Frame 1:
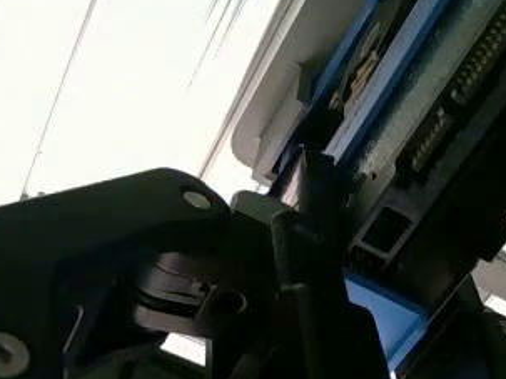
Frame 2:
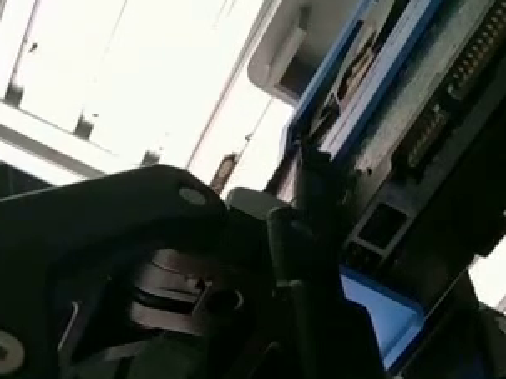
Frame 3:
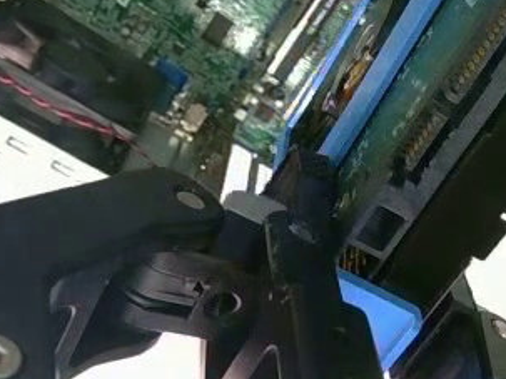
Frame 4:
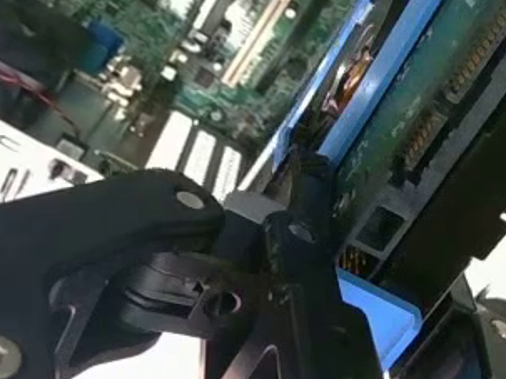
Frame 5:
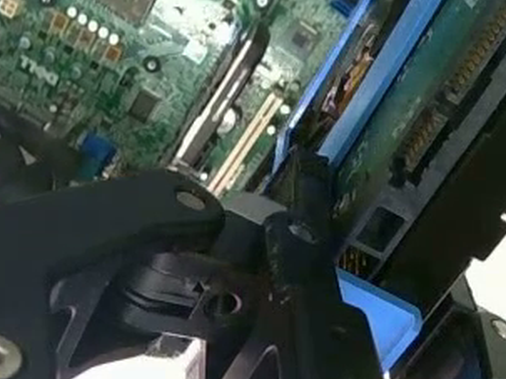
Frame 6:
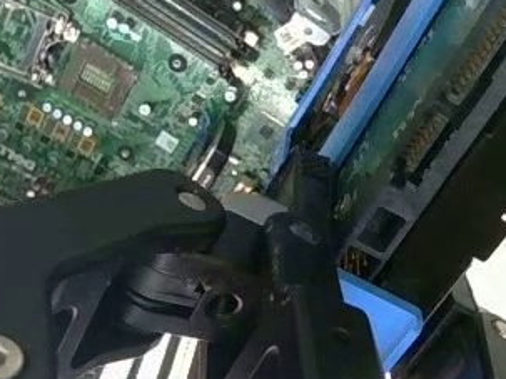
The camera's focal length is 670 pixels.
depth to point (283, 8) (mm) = 348
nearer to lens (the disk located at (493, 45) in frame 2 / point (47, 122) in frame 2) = disk located at (493, 45) in frame 2
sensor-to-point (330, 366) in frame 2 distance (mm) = 81
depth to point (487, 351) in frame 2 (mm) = 109
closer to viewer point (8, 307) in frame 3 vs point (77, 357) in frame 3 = point (8, 307) in frame 3
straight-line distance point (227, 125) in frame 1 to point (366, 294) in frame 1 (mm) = 165
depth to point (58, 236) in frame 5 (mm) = 89
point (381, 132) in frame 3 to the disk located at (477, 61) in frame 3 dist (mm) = 28
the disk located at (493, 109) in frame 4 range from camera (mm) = 108
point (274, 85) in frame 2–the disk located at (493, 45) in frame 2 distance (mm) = 216
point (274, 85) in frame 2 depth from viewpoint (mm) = 321
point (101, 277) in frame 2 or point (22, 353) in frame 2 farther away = point (101, 277) in frame 2
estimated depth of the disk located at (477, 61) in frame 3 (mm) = 108
